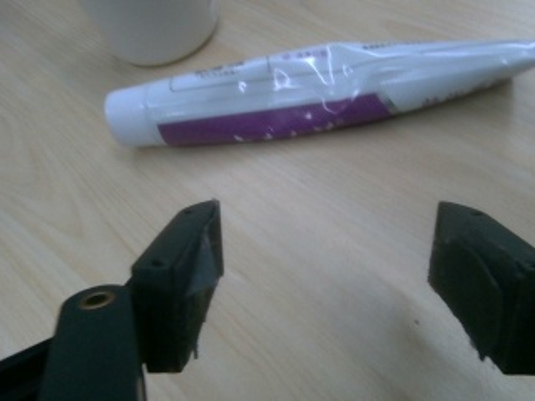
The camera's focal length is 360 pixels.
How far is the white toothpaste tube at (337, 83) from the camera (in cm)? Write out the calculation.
Real size: about 3.7 cm
Edge pixels: (330, 43), (345, 123)
Size in the image = sqrt((345 - 330)^2 + (123 - 43)^2) = 81 px
Distance = focal length * real size / size in the image = 360 * 3.7 / 81 = 16.4 cm
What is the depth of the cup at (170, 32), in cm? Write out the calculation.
Real size: about 6.0 cm
Edge pixels: (101, 32), (211, 32)
Size in the image = 211 - 101 = 110 px
Distance = focal length * real size / size in the image = 360 * 6.0 / 110 = 19.6 cm
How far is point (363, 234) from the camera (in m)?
0.147
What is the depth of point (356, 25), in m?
0.210
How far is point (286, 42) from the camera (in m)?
0.211
